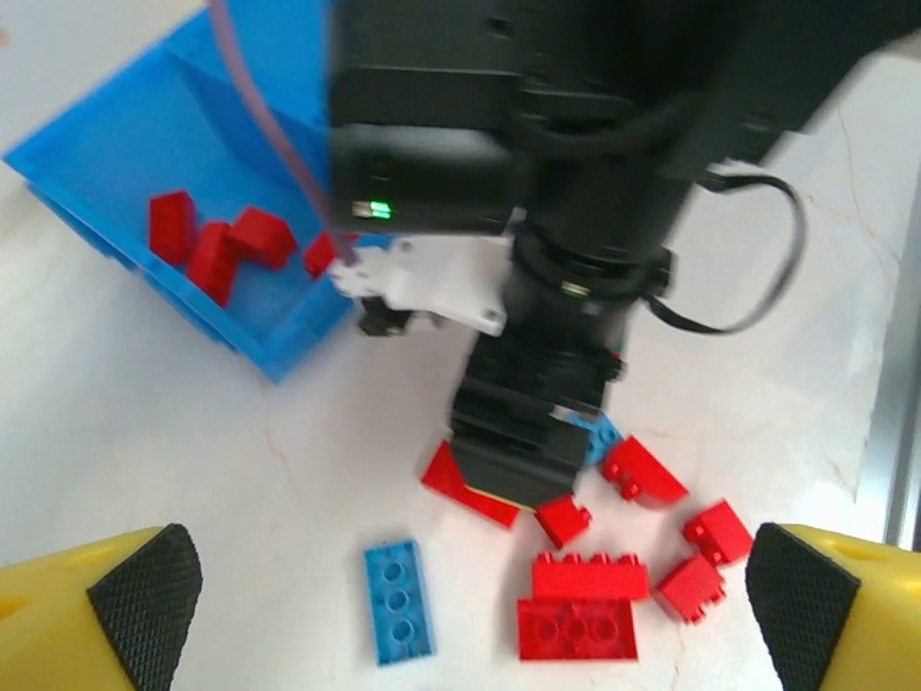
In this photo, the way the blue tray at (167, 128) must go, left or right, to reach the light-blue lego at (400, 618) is right.
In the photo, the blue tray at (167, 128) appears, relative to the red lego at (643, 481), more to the left.
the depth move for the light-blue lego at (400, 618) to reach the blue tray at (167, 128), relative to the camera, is farther
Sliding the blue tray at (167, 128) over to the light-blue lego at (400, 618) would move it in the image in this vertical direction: down.
